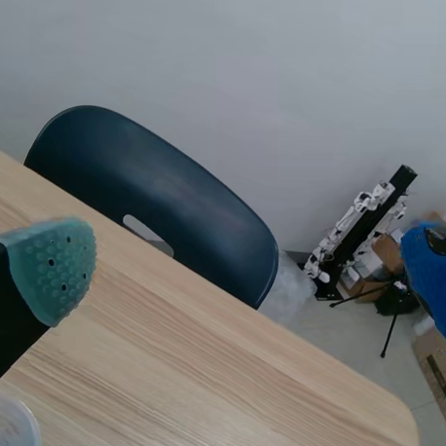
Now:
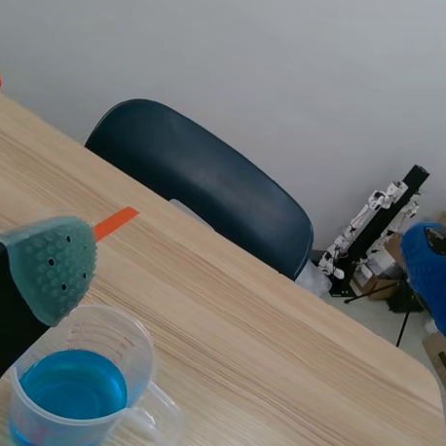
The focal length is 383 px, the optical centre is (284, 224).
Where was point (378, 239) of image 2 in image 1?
[365, 240]
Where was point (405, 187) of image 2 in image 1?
[392, 188]
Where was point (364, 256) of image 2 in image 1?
[351, 258]
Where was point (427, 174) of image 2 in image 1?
[414, 175]
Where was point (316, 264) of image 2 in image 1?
[302, 267]
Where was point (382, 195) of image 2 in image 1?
[368, 196]
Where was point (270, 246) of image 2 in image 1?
[231, 269]
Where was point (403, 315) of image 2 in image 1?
[391, 317]
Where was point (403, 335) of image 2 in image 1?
[390, 339]
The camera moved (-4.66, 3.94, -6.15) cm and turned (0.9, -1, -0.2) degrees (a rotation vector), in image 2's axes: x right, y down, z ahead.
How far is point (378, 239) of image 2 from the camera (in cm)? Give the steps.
Match in image 1: (365, 240)
Lens distortion: small
With the camera's turn undone = (365, 240) rotated by (-0.9, 1, 0.2) degrees = (372, 246)
Disparity in y = 246 − 239 = 7 px, too small to triangulate
Depth ≈ 198.9 cm
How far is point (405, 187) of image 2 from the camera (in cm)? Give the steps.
Match in image 1: (392, 188)
Lens distortion: small
With the camera's turn undone = (392, 188) rotated by (-0.9, 1, 0.2) degrees = (399, 194)
Disparity in y = 194 − 187 = 7 px, too small to triangulate
Depth ≈ 176.6 cm
